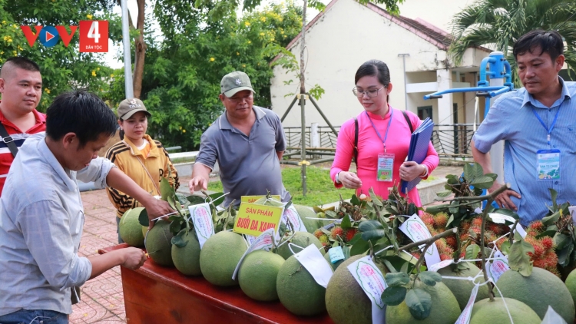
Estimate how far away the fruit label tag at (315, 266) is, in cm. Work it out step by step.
Edges: (297, 252), (326, 287)
Actual size: about 14.8 cm
Size in the image = sqrt((326 - 297)^2 + (287 - 252)^2) = 45 px
Focal length: about 480 px
Distance = focal length * actual size / size in the image = 480 * 14.8 / 45 = 157.9 cm
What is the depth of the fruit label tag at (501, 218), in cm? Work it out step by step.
Edges: (488, 216), (515, 220)
Actual size: about 9.4 cm
Size in the image = sqrt((515 - 488)^2 + (220 - 216)^2) = 27 px
Distance = focal length * actual size / size in the image = 480 * 9.4 / 27 = 167.1 cm
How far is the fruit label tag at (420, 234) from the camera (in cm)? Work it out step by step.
Edges: (407, 219), (438, 262)
Actual size: about 17.2 cm
Size in the image = sqrt((438 - 407)^2 + (262 - 219)^2) = 53 px
Distance = focal length * actual size / size in the image = 480 * 17.2 / 53 = 155.8 cm
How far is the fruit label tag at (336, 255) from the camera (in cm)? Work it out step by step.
Edges: (332, 247), (336, 262)
Actual size: about 5.3 cm
Size in the image = sqrt((336 - 332)^2 + (262 - 247)^2) = 16 px
Distance = focal length * actual size / size in the image = 480 * 5.3 / 16 = 159.0 cm
